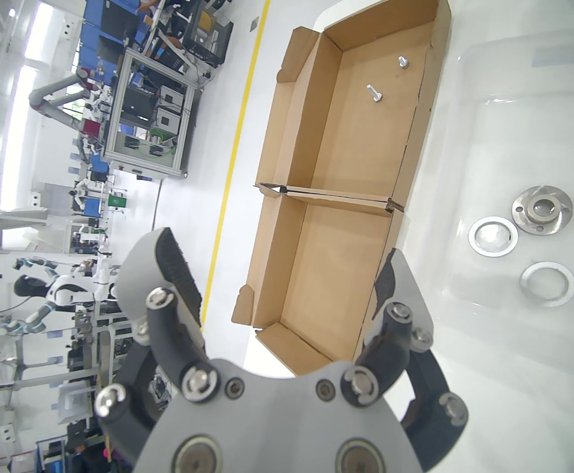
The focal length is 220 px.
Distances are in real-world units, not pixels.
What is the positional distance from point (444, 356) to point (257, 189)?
1.628 meters

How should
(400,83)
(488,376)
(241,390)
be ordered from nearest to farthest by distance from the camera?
(241,390) < (488,376) < (400,83)

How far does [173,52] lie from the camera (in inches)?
92.33

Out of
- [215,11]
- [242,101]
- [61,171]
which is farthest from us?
[61,171]

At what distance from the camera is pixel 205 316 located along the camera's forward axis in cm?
219.4

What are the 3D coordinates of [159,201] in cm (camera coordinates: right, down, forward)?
(-204.0, -64.5, 357.8)

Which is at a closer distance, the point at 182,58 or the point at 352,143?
the point at 352,143

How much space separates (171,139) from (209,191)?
103.9 cm

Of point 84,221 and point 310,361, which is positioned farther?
point 84,221

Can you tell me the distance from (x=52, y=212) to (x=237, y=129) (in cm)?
585.0

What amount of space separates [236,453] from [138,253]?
7.5 centimetres

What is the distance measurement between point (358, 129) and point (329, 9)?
34.3 cm

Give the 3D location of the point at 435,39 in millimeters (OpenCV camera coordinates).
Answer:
(209, -270, 260)

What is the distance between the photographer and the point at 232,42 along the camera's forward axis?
2262mm

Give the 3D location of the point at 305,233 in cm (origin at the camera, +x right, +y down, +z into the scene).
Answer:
(5.6, -1.4, 47.5)

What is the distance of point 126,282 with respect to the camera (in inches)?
3.16

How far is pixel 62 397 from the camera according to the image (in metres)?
2.651

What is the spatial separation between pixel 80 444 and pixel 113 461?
53.8cm

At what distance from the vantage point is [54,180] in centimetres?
439.1

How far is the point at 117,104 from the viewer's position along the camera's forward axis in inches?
88.46

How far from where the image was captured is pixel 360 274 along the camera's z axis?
1.224ft

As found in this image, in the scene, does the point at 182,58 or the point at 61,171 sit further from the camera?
the point at 61,171

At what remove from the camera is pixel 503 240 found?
0.243 m
